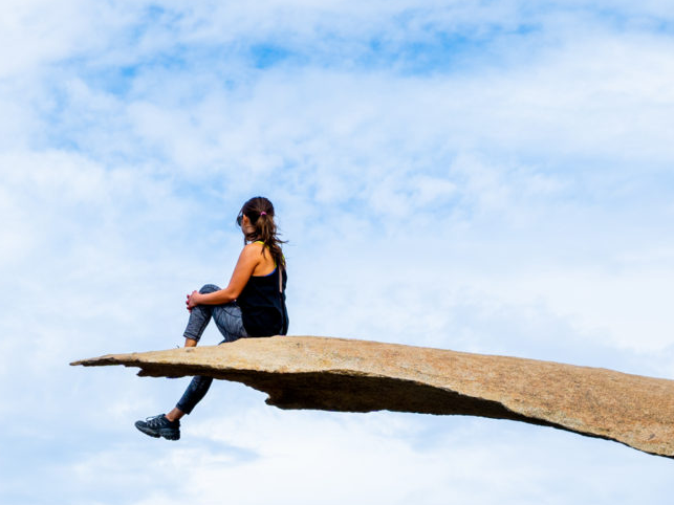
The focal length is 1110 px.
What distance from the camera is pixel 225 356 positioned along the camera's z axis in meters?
8.64

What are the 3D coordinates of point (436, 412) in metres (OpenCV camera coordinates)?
(0.84, 1.36, 9.53)

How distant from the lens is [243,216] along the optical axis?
1001cm

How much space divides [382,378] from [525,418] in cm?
122

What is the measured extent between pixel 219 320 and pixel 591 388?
3294mm

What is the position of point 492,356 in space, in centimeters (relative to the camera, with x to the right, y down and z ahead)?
(133, 90, 966)

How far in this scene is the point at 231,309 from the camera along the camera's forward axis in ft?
32.8

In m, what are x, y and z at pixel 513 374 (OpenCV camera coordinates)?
(1.45, 1.01, 9.22)

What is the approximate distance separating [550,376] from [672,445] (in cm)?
110

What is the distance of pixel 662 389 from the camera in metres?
9.76

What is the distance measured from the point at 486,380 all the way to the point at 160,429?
3033 millimetres

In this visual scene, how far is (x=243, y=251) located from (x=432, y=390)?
214cm

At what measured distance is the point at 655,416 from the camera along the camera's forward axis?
9.17 m

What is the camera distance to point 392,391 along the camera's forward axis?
907cm

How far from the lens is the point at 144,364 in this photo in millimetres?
8701

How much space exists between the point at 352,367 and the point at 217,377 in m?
1.09

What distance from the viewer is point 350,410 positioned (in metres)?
9.60

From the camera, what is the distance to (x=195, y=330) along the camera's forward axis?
1003 cm
